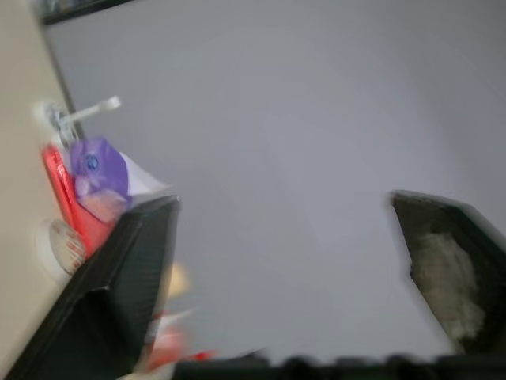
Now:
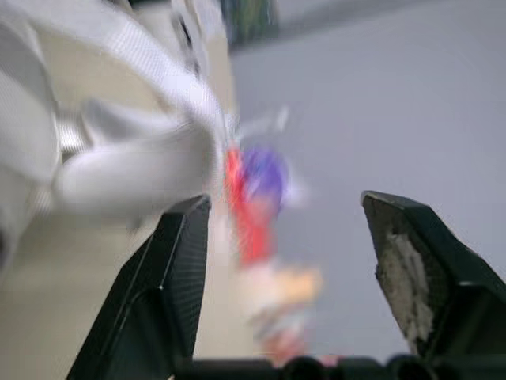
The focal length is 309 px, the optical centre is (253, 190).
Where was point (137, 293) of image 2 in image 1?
on the gripper
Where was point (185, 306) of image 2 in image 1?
on the gripper
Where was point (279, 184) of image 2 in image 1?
[123, 171]
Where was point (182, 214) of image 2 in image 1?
on the gripper
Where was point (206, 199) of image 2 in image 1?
on the gripper
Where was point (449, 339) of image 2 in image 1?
on the gripper
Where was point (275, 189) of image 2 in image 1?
[118, 179]
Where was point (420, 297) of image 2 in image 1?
on the gripper
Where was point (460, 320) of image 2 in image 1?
on the gripper
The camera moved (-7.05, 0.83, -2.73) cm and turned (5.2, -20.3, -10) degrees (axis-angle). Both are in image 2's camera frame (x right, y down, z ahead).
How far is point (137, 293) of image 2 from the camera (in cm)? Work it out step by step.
Match in image 1: it moves with the camera, so can't triangulate
Depth by eye ≈ 6.0 cm
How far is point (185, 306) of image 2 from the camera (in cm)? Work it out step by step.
Match in image 1: it moves with the camera, so can't triangulate
Depth by eye ≈ 7.2 cm
